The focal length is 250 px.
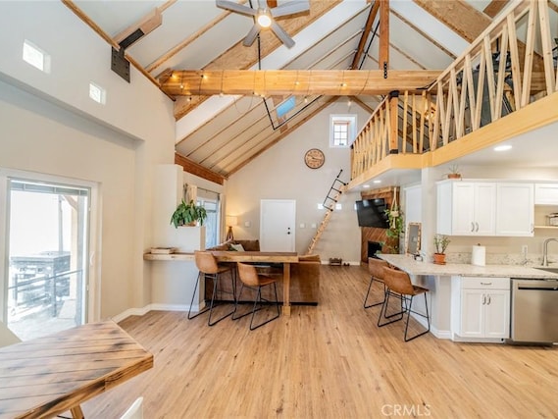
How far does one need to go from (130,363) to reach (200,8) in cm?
383

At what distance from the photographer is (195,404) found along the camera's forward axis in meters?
2.16

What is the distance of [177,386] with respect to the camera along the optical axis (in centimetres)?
239

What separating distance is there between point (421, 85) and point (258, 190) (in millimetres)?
5606

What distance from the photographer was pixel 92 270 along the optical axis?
11.2 feet

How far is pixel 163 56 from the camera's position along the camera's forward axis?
391cm

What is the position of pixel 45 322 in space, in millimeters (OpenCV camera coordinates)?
(-2486, 1207, 2863)

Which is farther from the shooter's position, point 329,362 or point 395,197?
point 395,197

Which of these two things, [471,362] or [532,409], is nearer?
[532,409]

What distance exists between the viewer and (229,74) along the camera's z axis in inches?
165

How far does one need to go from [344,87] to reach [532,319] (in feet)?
13.6

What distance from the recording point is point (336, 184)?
8.24m

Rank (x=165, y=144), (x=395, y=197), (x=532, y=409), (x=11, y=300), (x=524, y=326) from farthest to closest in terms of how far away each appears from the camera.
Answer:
(x=395, y=197) > (x=165, y=144) > (x=524, y=326) > (x=11, y=300) > (x=532, y=409)

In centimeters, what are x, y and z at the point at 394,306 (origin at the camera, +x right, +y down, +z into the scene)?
(206, 172, 439)

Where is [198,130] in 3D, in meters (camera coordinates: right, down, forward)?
(-1.56, -1.55, 5.10)

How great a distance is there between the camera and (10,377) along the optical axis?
1.36m

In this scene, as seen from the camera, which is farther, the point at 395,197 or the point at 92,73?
the point at 395,197

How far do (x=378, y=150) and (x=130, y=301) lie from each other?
5.06 metres

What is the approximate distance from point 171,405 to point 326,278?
15.8 feet

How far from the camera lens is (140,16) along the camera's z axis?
124 inches

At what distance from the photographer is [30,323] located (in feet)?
8.82

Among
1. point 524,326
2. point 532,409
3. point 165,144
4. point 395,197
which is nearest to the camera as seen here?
point 532,409

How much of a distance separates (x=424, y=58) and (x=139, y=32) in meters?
4.81
